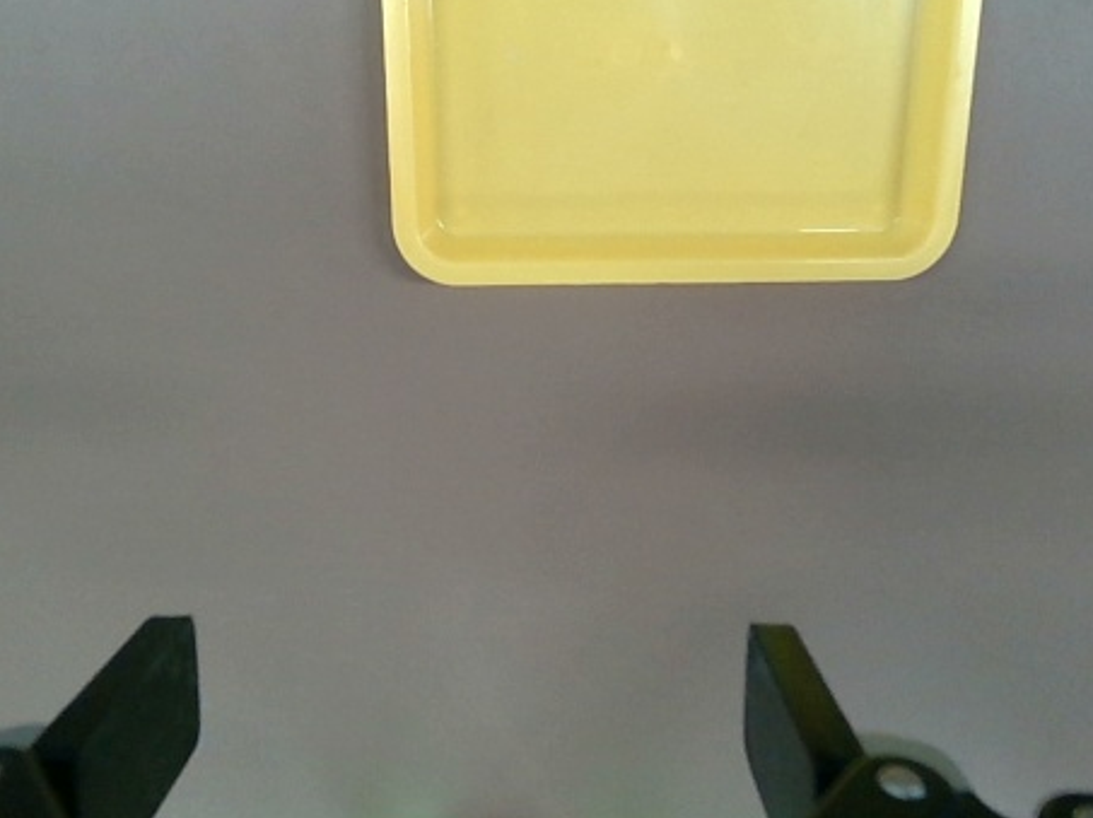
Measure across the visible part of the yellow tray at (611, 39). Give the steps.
Physical size ≈ 33.5 cm
Edges: (384, 39), (978, 39)
Apparent size = 978 − 384 = 594 px
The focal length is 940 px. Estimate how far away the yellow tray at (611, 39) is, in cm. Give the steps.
Depth = focal length × physical size / apparent size = 940 × 33.5 / 594 = 53.0 cm
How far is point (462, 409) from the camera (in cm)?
60.0
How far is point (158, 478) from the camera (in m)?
0.61
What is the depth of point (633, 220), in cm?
57.4
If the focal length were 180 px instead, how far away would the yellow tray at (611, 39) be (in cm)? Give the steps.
Depth = focal length × physical size / apparent size = 180 × 33.5 / 594 = 10.2 cm
